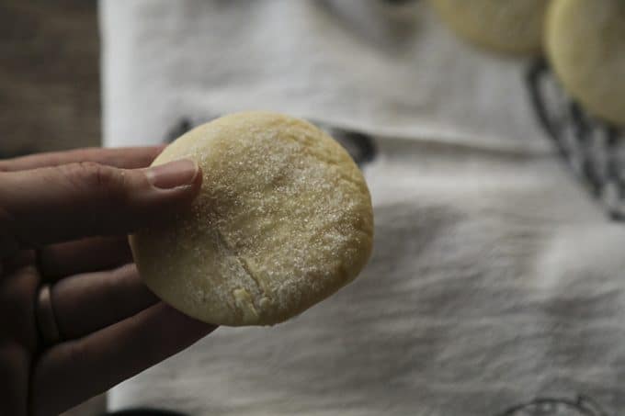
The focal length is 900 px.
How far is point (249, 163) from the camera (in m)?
0.264
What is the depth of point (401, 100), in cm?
36.9
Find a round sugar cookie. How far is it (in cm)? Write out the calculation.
Position in the image: (259, 222)
Edge pixels: (158, 296), (347, 156)
Span in pixels = √((347 − 158)² + (296 − 156)²) = 235 px
Real span ≈ 6.8 cm
Distance = focal length × real span / span in pixels = 900 × 6.8 / 235 = 26.0 cm
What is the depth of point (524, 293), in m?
0.314
